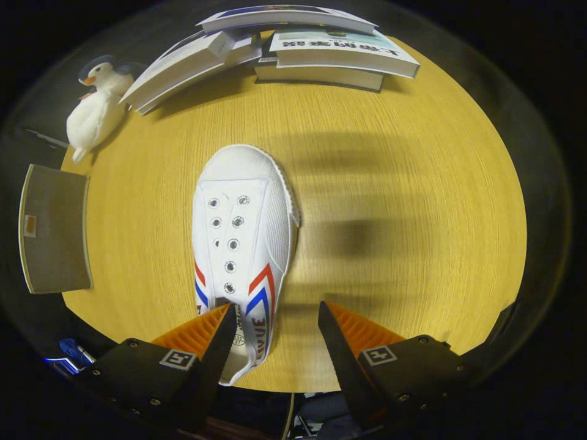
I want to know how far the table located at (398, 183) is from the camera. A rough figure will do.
I'd say 7 inches.
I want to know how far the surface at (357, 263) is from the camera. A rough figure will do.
I'd say 7 inches.
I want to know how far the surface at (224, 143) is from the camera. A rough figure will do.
I'd say 8 inches.
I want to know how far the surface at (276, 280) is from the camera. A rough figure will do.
I'd say 6 inches.
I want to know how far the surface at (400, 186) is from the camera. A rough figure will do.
I'd say 7 inches.
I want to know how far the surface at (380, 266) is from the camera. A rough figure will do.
I'd say 7 inches.
